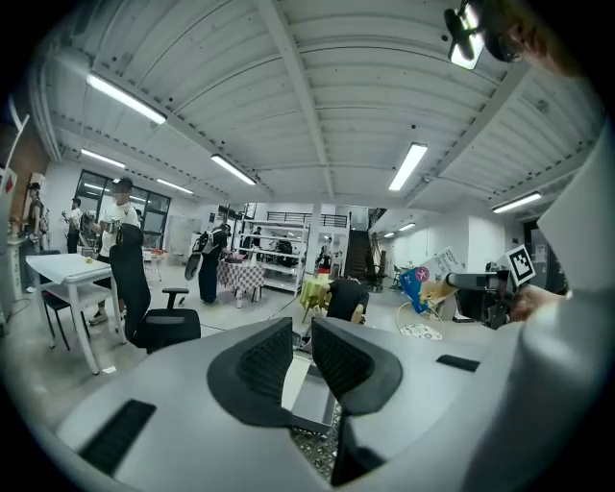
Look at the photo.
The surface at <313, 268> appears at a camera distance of 3917 mm.
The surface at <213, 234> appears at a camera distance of 2174 mm.
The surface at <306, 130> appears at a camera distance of 1813 mm.
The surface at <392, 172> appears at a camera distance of 2463 mm.
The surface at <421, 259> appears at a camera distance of 3974 mm.
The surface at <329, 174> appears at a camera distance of 2771 mm.
